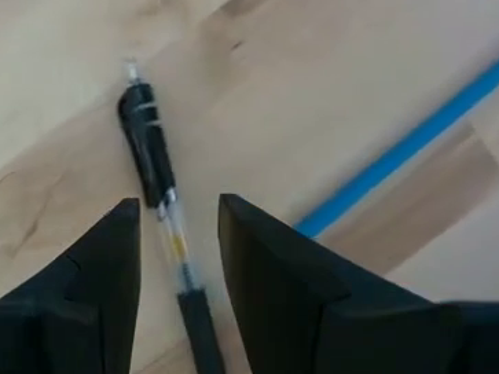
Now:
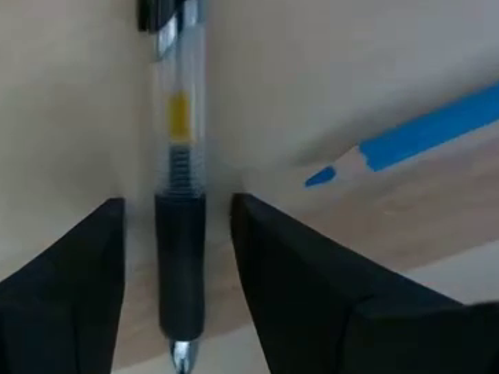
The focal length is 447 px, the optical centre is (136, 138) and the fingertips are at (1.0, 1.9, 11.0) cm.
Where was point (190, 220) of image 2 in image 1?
[199, 302]
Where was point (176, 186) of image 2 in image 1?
[188, 285]
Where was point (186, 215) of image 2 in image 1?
[196, 299]
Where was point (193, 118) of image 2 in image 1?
[185, 246]
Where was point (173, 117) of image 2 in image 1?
[175, 250]
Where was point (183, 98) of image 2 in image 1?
[178, 237]
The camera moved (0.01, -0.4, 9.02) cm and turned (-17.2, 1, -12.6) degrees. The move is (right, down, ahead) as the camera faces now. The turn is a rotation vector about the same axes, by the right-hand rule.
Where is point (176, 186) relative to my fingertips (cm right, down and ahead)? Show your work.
Match in image 1: (188, 285)
Lens distortion: small
Without the rotation = (188, 285) rotated by (17.2, -1, 12.6) degrees = (160, 153)
Disparity in y = 153 − 186 = -33 px
Pixels from centre = 153 − 138 = 15 px
Depth = (focal length × move down − pixels from centre × move ahead) ÷ disparity = (447 × (-0.4) − 15 × 9.02) ÷ (-33) = (-178.8 − 135.3) ÷ (-33) = -314.1 ÷ (-33) = 9.5 cm
Right of the camera = (x − centre x) × depth ÷ focal length = (176 − 136) × 9.5 ÷ 447 = 0.9 cm
Down from the camera = (y − centre y) × depth ÷ focal length = (186 − 138) × 9.5 ÷ 447 = 1.0 cm
Offset = (right, down, depth) − fingertips = (0.9, 1.0, 9.5) − (1.0, 1.9, 11.0) = (-0.1, -0.9, -1.5) cm
Between the fingers? maybe
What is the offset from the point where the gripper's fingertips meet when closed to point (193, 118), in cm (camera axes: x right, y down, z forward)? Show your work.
Match in image 1: (185, 246)
Lens distortion: small
Without the rotation = (185, 246) rotated by (17.2, -1, 12.6) degrees = (166, 118)
Disparity in x = 166 − 193 = -27 px
Pixels from centre = 166 − 136 = 30 px
Depth = (focal length × move right − pixels from centre × move ahead) ÷ disparity = (447 × 0.01 − 30 × 9.02) ÷ (-27) = (4.47 − 270.6) ÷ (-27) = -266.13 ÷ (-27) = 9.9 cm
Right of the camera = (x − centre x) × depth ÷ focal length = (193 − 136) × 9.9 ÷ 447 = 1.3 cm
Down from the camera = (y − centre y) × depth ÷ focal length = (118 − 138) × 9.9 ÷ 447 = -0.4 cm
Offset = (right, down, depth) − fingertips = (1.3, -0.4, 9.9) − (1.0, 1.9, 11.0) = (0.3, -2.3, -1.1) cm
Between the fingers? no
